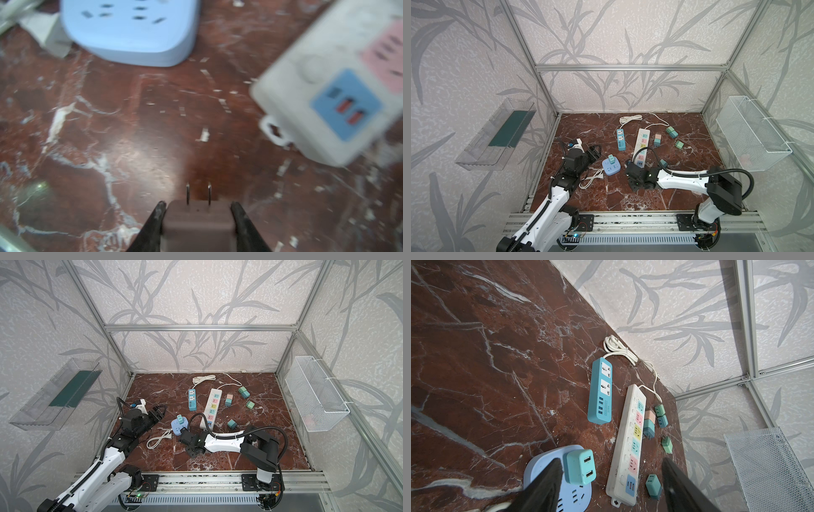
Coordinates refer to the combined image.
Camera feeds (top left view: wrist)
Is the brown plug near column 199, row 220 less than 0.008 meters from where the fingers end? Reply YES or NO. NO
